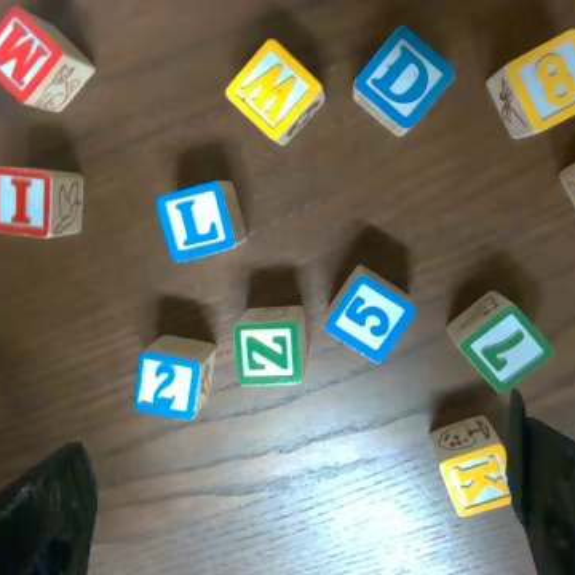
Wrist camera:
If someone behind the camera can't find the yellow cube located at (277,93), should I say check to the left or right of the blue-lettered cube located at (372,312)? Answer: left
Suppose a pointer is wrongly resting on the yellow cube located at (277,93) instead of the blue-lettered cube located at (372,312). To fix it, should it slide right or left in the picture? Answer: right
